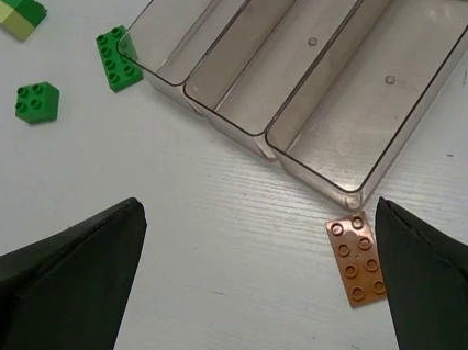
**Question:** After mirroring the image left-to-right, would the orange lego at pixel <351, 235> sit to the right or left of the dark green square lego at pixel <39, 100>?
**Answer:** Left

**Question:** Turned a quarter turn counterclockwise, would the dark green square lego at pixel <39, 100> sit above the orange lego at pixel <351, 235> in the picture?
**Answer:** No

